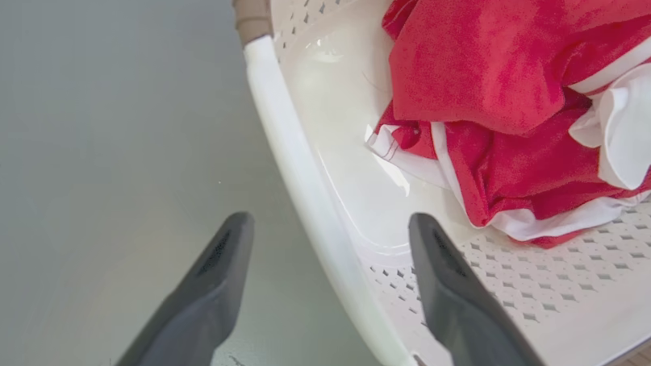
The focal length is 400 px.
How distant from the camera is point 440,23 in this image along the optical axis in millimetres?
198

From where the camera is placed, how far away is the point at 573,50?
0.196 metres

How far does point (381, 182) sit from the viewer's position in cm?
25.7

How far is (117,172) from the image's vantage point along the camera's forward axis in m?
0.243

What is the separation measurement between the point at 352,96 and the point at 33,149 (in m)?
0.197

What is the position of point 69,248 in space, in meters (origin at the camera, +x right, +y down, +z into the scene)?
(-0.160, 0.041, 0.238)

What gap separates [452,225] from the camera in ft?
0.851

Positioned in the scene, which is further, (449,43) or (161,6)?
(161,6)

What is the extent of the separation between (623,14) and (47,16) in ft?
1.004

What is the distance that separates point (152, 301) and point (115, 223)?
0.056 meters

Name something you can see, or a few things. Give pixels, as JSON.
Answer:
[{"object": "white side handle", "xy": [294, 144]}]

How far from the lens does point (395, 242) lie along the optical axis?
25.7cm

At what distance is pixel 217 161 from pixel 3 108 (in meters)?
0.127

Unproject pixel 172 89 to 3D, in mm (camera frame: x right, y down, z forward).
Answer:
(-97, -59, 249)

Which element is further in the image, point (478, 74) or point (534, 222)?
point (534, 222)

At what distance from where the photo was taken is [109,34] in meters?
0.238

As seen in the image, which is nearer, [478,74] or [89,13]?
[478,74]

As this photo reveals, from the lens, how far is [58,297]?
0.780 ft
